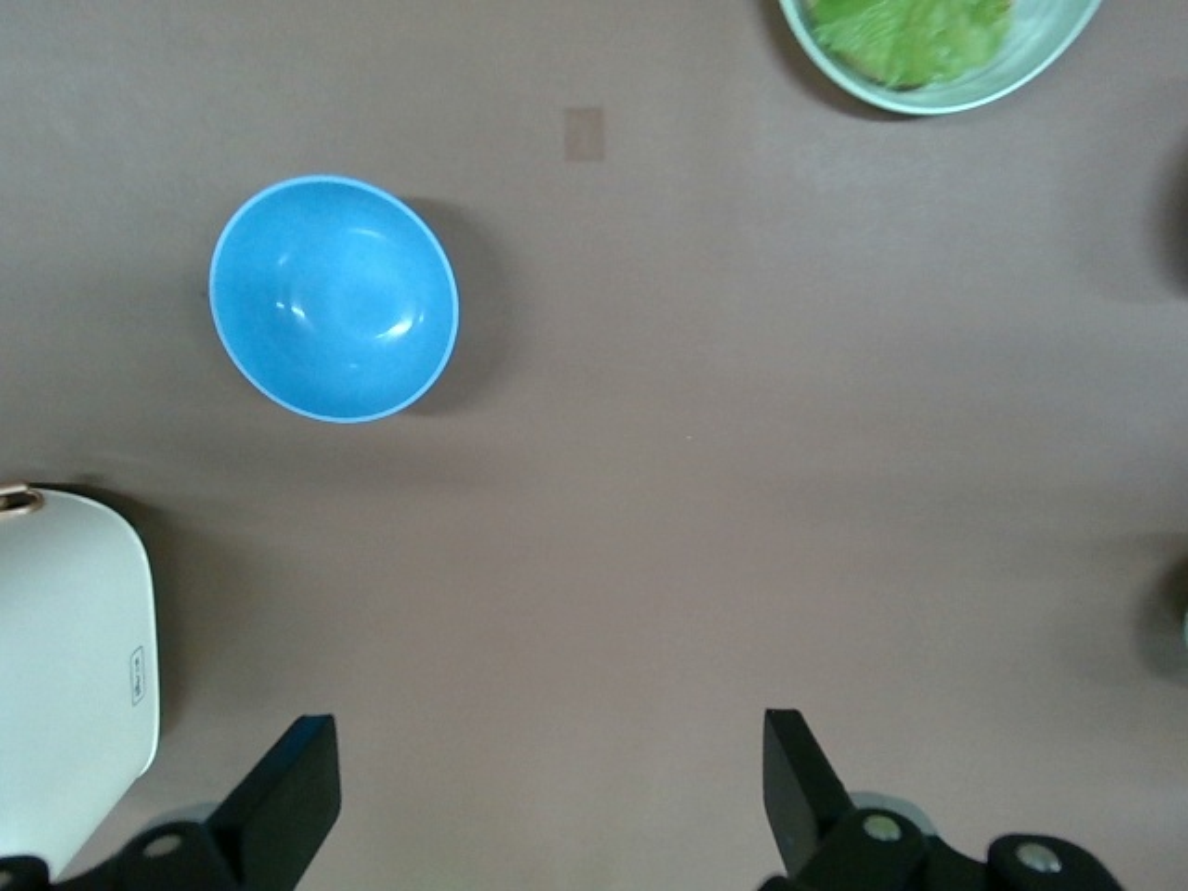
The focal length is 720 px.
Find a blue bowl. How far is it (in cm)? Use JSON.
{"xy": [335, 299], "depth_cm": 43.6}
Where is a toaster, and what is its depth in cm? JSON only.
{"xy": [65, 678], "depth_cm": 40.2}
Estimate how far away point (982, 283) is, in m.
0.47
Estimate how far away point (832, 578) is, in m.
0.52
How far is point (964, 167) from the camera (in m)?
0.44
